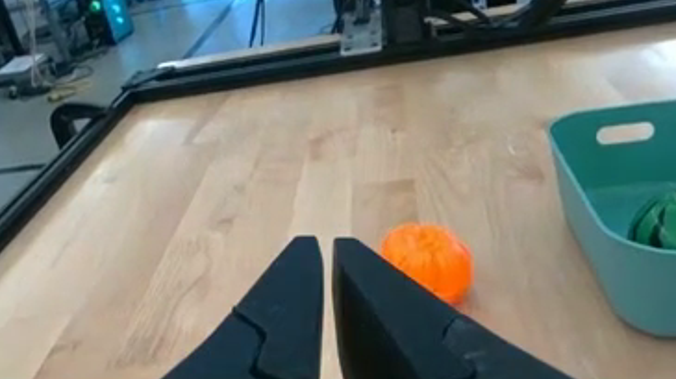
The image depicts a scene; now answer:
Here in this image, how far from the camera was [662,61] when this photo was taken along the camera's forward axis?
1.987ft

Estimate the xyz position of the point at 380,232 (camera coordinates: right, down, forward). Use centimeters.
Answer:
(2.9, 3.0, 43.3)

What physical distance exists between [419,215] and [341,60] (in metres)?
0.350

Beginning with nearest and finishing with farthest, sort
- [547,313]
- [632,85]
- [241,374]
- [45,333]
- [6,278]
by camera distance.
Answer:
[241,374]
[547,313]
[45,333]
[6,278]
[632,85]

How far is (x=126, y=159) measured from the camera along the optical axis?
0.623 m

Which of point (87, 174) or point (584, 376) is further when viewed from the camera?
point (87, 174)

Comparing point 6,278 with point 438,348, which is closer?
point 438,348

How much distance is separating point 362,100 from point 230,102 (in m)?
0.171

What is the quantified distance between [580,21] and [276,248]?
47.9 cm

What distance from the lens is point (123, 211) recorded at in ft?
1.716

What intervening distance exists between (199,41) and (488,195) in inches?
141.75

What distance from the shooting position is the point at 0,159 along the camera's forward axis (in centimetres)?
298.7

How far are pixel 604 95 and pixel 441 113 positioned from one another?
0.469ft

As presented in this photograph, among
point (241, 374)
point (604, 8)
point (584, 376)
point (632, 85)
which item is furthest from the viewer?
point (604, 8)

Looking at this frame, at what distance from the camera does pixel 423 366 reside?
6.5 cm

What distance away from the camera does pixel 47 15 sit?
12.819 feet

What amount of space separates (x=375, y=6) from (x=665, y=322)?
0.643 m

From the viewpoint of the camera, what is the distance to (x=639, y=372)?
0.301 metres

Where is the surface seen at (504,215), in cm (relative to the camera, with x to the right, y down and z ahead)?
(11.3, 1.7, 42.7)

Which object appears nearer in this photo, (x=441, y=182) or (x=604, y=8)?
(x=441, y=182)

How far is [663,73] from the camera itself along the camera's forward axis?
58.4cm

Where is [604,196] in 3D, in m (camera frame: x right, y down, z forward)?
(0.174, 0.004, 0.415)

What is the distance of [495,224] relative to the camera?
0.420m
